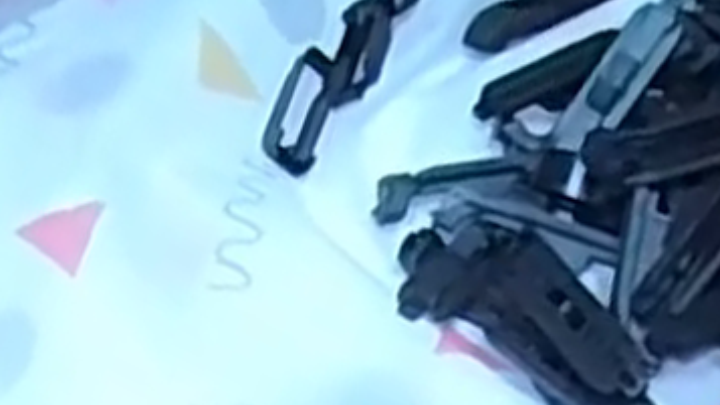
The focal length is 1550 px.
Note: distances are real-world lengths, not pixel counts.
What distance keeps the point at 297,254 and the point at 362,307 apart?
1.10 inches

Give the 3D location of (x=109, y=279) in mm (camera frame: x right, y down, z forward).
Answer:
(-74, 23, 460)

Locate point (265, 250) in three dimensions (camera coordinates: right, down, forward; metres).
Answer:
(-0.029, 0.015, 0.481)

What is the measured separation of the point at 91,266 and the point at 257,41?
117 millimetres

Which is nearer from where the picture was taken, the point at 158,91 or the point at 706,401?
the point at 706,401

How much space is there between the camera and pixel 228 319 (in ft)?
1.52

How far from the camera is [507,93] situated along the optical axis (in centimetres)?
53.3

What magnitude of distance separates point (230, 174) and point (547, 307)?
0.12 metres

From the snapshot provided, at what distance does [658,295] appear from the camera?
0.46 m

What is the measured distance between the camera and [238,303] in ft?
1.53

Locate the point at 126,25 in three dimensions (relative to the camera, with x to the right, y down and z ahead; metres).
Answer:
(-0.079, -0.060, 0.522)

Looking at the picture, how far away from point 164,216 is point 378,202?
7.4 centimetres

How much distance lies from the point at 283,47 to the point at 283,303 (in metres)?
0.11

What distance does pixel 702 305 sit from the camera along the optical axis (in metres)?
0.46

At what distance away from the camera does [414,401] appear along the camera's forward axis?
0.45 meters

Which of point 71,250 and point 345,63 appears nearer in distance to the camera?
point 71,250

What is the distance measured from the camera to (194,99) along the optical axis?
1.685 ft

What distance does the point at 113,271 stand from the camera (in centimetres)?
46.1

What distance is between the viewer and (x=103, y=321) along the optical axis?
453mm

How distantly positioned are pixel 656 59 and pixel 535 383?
12.2cm

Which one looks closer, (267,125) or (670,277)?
(670,277)
